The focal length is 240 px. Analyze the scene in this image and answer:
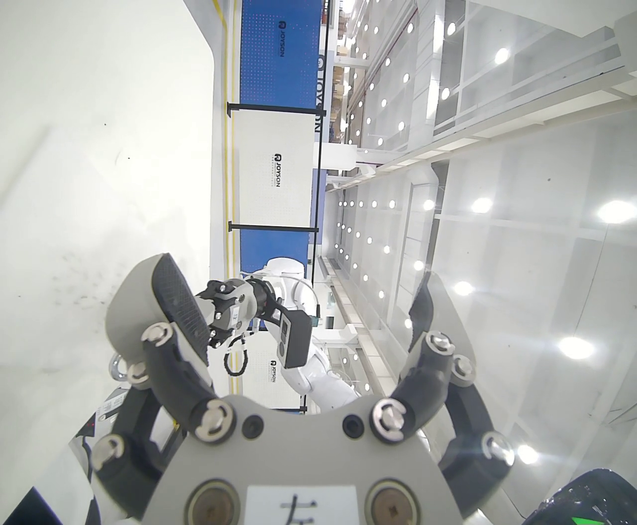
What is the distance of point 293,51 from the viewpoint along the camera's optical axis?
2.556 metres

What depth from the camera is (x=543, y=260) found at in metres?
5.693

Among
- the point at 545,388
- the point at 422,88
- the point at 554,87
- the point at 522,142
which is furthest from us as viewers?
the point at 422,88

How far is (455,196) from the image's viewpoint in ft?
27.665

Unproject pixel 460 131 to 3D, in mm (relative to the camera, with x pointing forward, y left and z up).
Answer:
(6883, -4496, 3965)

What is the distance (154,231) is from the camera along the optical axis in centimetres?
37.8

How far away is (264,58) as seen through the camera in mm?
2574

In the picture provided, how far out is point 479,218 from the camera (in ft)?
24.407

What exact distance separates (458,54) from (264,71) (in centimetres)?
865.1

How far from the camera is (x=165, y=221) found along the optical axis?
0.412m

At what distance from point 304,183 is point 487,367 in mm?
7335

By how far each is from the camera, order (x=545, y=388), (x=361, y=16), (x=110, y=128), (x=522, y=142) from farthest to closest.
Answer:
(x=361, y=16)
(x=522, y=142)
(x=545, y=388)
(x=110, y=128)

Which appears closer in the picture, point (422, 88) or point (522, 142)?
point (522, 142)

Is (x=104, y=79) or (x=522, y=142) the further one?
(x=522, y=142)

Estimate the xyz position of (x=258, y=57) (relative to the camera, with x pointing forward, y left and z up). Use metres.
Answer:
(2.572, 0.577, 2.313)

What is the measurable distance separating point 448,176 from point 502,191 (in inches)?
87.80

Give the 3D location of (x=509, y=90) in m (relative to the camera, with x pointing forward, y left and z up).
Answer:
(5.815, -5.304, 4.596)

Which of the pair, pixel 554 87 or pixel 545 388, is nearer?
pixel 554 87

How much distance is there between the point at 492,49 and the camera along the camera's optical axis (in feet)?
20.325

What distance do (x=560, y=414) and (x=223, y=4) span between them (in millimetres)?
9260

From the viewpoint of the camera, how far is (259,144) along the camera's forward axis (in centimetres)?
284.1

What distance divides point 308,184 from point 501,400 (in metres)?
7.598

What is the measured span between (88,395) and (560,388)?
7960mm
